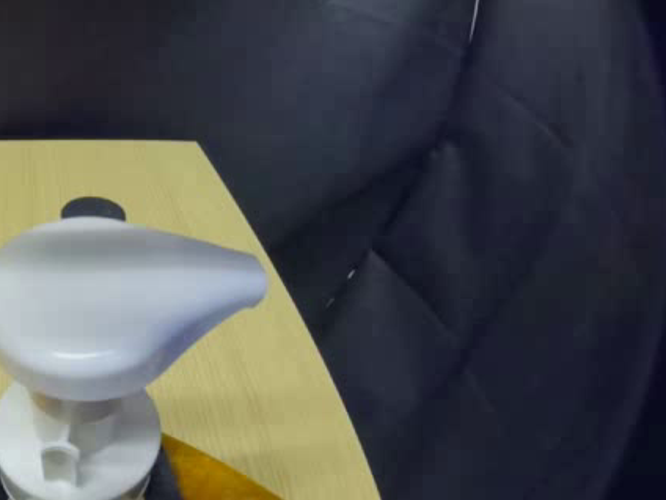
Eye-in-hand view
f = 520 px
Which would the camera see as farther away: the spot at (54, 88) or the spot at (239, 481)?
=> spot at (54, 88)
Quick one: the spot at (109, 332) or the spot at (439, 98), which is farther out from the camera?
=> spot at (439, 98)
camera to the pump bottle @ (87, 352) distance pls
[cm] Just the number.
=> 6.9
Tell me the distance between the spot at (54, 88) and the pump bottle @ (87, 352). [cm] Just the number.
=> 50.8
am i right that the spot at (462, 297) is further from camera than the spot at (277, 406)
=> yep
Distance between the spot at (439, 98) and the spot at (109, 332) please
[cm] Just the number.
=> 72.0
Camera distance of the spot at (459, 216), in cm? Just the number.
=> 74.0
